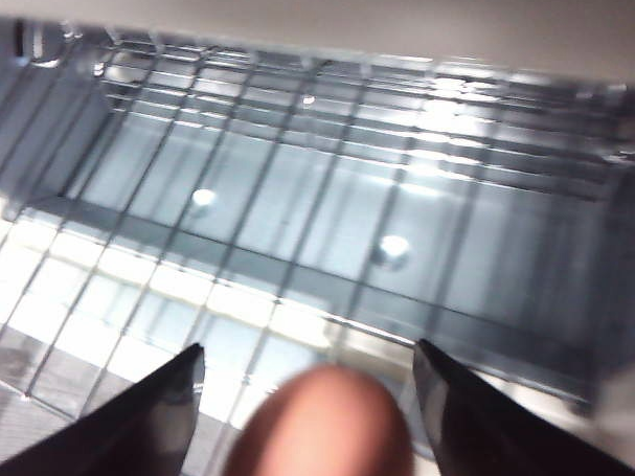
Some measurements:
What is the fingertip distance to the egg at column 321, row 434? Measure in metres.
=> 0.022
